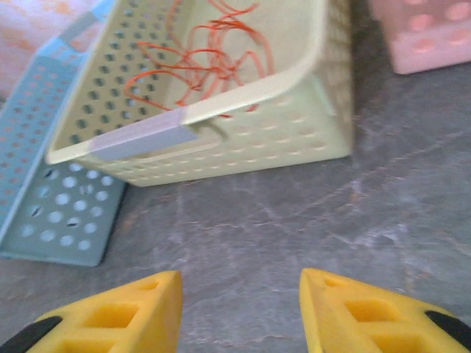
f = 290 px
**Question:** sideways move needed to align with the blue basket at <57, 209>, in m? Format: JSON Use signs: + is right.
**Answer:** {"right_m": -0.142}

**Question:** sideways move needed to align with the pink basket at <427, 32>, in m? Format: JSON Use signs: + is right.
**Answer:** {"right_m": 0.091}

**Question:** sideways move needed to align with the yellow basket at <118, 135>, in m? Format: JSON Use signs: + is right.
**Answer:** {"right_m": -0.066}

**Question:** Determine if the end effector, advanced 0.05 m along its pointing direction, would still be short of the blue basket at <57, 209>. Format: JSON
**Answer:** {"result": true}

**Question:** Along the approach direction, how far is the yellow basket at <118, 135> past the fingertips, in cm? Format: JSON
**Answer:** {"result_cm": 8.1}

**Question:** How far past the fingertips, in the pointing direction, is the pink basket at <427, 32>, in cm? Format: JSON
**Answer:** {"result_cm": 8.4}

